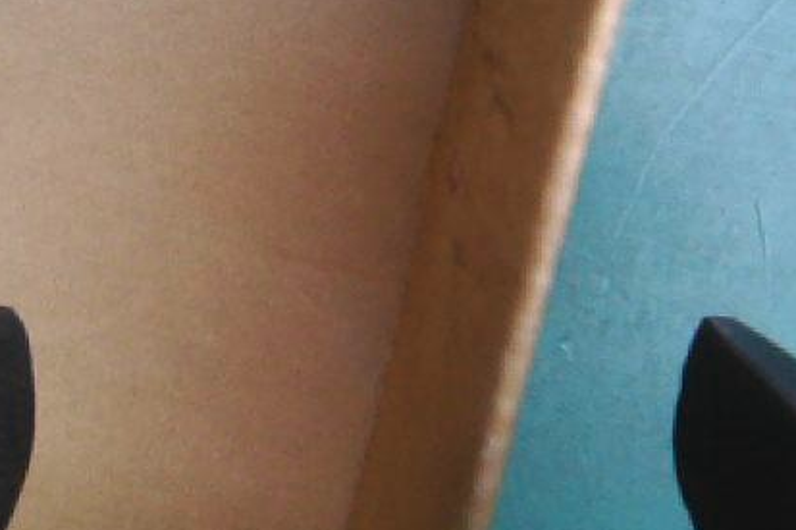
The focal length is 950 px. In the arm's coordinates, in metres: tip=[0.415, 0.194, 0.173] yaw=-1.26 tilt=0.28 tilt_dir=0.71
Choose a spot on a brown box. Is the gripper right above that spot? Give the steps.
Brown box: pixel (209, 76)
Going straight down, the gripper lands at: (394, 240)
Gap right in the image: about -0.040 m
Gap up in the image: about 0.035 m
Image right, in the arm's axes = (cos(yaw), sin(yaw)) = (cos(-1.26), sin(-1.26)) = (0.306, -0.952)
Image up, in the arm's axes = (-sin(yaw), cos(yaw)) = (0.952, 0.306)
Move = gap right * image right + gap up * image up = -0.040 * (0.306, -0.952) + 0.035 * (0.952, 0.306) = (0.021, 0.049) m
Goal = tip + move = (0.415, 0.194) + (0.021, 0.049) = (0.436, 0.243) m
Length of the move = sqrt(0.021^2 + 0.049^2) = 0.053 m
Lined up (within 0.02 m)? 0.053 >= 0.02, so no
